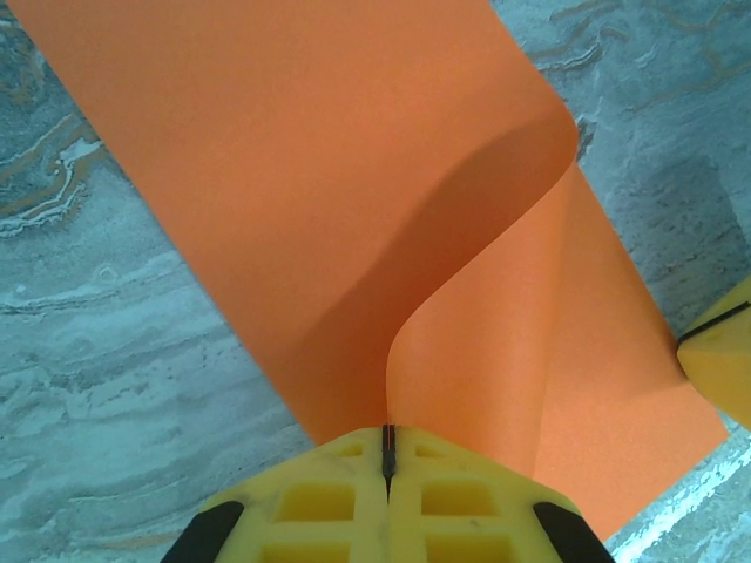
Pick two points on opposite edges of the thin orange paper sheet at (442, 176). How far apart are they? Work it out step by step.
True size ≈ 9.9 cm
Endpoints: (230, 323), (558, 97)
Size in the image = √((558 − 230)² + (323 − 97)²) = 398 px
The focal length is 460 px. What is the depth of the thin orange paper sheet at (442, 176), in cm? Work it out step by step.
Depth = focal length × true size / size in the image = 460 × 9.9 / 398 = 11.4 cm
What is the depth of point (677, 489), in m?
0.13
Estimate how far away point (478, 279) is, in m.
0.10
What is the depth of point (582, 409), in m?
0.12
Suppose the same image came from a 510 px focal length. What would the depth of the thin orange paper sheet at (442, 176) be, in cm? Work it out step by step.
Depth = focal length × true size / size in the image = 510 × 9.9 / 398 = 12.7 cm
